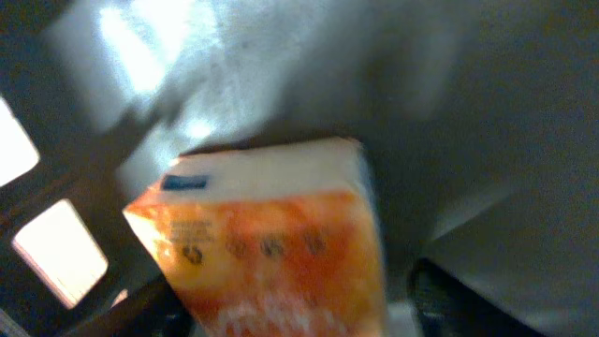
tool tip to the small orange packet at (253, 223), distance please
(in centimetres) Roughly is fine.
4 centimetres
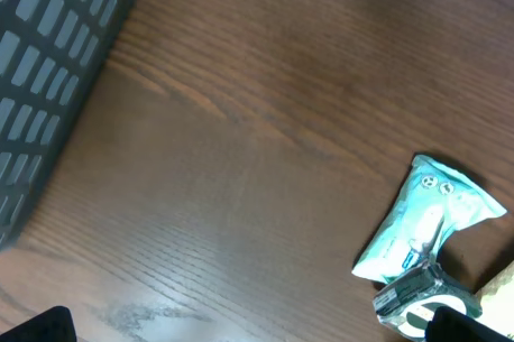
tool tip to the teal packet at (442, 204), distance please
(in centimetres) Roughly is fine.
27 centimetres
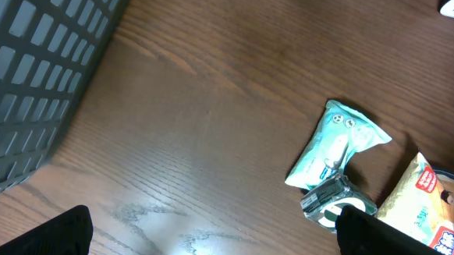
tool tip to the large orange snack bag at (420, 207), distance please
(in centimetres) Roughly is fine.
33 centimetres
